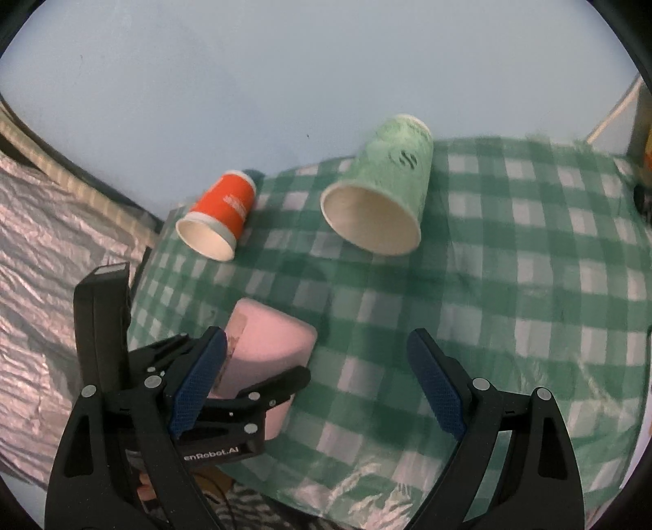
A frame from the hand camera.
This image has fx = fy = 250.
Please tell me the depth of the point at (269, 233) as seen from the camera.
311 mm
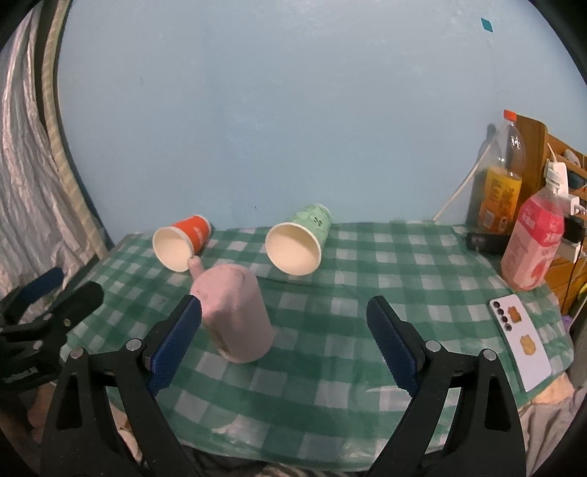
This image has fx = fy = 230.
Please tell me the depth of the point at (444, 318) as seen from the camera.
226 mm
